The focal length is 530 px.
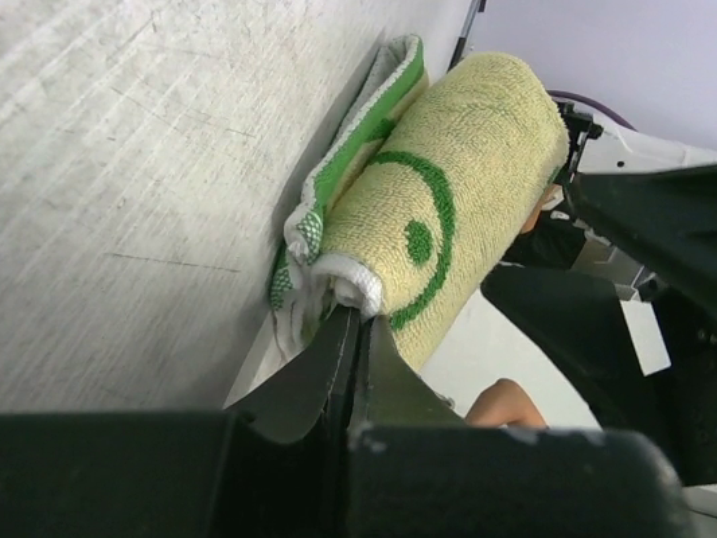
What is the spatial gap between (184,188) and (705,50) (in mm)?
834

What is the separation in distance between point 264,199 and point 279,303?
0.105 feet

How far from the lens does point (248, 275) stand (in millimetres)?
126

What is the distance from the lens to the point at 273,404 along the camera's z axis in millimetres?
81

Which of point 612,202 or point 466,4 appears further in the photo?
point 466,4

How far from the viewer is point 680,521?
2.9 cm

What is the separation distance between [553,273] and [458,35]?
368mm

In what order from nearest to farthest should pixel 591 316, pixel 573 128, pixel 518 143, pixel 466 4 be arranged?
1. pixel 518 143
2. pixel 591 316
3. pixel 573 128
4. pixel 466 4

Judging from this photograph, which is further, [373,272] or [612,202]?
[612,202]

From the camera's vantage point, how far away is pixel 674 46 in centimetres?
70.0

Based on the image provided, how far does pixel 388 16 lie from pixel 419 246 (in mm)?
104

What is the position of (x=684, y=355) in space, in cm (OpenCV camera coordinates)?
(14.2, 3.8, 22.5)

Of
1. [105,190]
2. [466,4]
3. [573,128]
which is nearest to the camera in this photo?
[105,190]

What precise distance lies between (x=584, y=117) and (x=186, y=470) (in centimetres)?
51.9

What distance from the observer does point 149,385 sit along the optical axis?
92 mm

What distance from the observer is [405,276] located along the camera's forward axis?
0.467 feet

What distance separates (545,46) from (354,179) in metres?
0.73

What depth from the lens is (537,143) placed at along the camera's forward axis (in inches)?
7.18

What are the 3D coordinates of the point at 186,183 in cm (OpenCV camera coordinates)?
(-2.8, -1.4, 8.7)

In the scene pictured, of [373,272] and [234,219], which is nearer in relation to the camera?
[234,219]

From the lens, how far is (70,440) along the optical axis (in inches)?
1.30

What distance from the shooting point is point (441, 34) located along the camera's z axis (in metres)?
0.39

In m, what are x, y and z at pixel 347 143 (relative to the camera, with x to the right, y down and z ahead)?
(-0.003, -0.036, 0.152)
